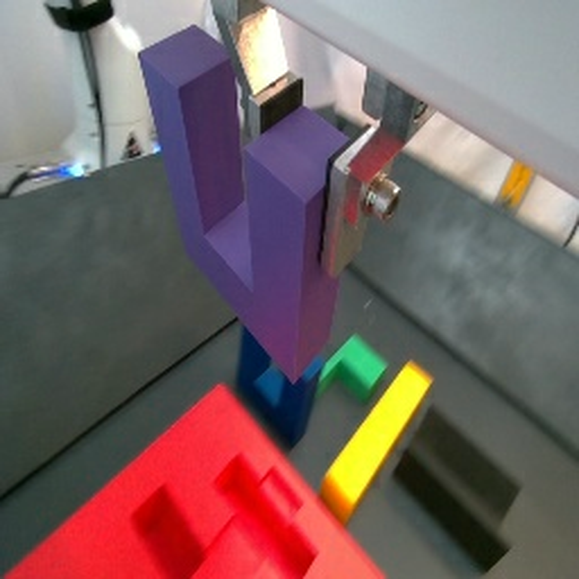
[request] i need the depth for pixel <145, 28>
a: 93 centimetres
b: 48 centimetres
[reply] a
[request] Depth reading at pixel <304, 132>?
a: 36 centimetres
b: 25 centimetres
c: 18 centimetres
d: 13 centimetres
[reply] d
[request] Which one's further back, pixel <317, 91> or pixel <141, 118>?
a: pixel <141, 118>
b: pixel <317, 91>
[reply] b
